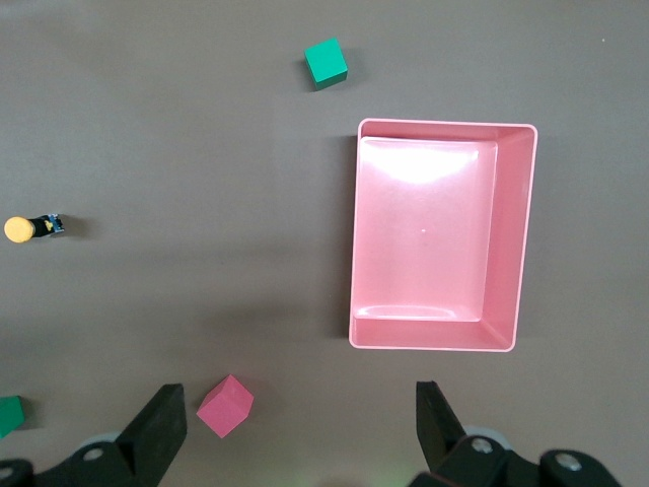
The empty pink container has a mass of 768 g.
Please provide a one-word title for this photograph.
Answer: Tabletop
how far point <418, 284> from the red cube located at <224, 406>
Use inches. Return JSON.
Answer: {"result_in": 14.6}
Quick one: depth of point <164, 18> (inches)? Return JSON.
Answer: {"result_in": 23.4}
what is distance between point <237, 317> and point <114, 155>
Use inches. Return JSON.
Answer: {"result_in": 13.0}
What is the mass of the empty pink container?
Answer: 768 g
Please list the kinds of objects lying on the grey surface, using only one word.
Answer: Assorted
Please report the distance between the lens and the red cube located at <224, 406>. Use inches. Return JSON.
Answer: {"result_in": 24.6}
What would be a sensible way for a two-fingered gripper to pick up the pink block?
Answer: Close the fingers gently on two opposite faces of the block and lift it straight up.
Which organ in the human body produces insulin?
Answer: The pancreas
